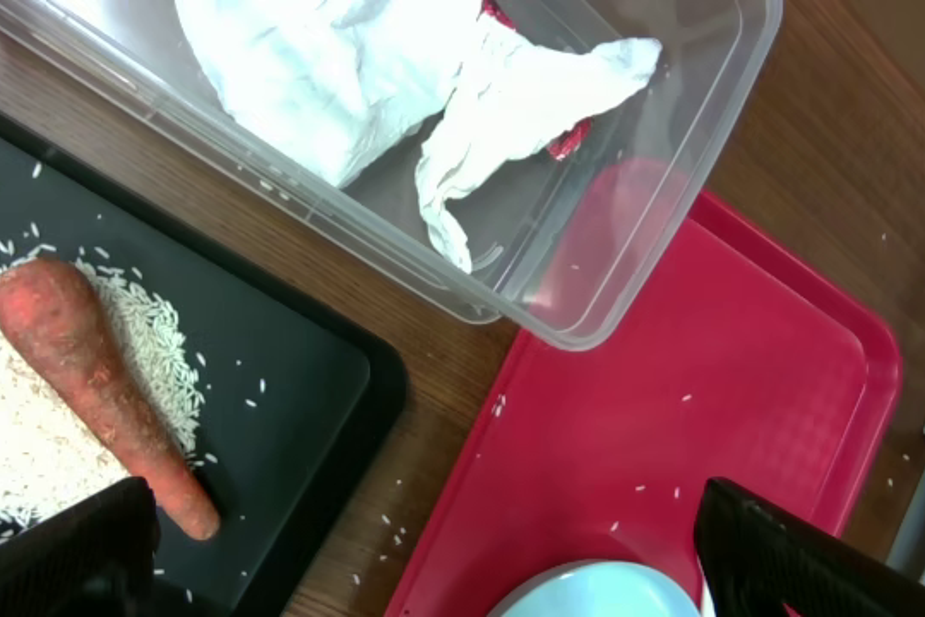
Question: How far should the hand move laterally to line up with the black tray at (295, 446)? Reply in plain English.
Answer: Looks like 0.070 m left.

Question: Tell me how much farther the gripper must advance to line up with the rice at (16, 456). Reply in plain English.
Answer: 0.122 m ahead.

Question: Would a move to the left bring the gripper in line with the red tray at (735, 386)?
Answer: no

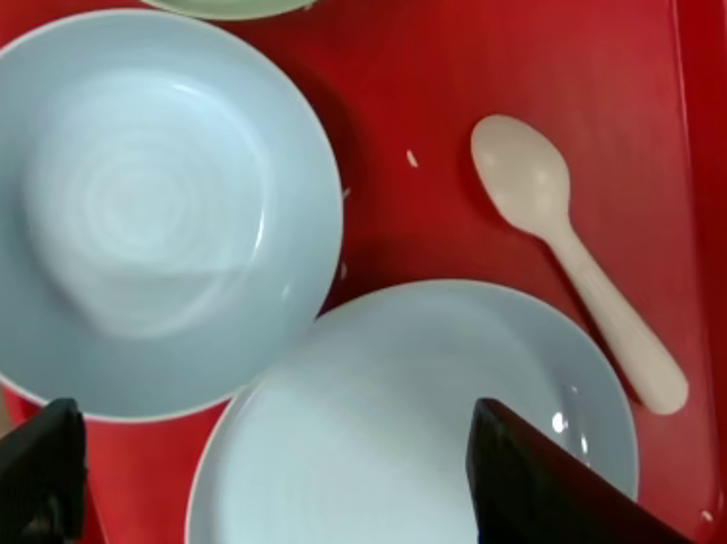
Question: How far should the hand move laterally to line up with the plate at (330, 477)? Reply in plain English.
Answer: Looks like 0.020 m right.

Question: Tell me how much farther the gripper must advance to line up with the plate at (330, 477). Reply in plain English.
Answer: 0.108 m ahead.

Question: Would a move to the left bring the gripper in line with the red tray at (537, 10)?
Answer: no

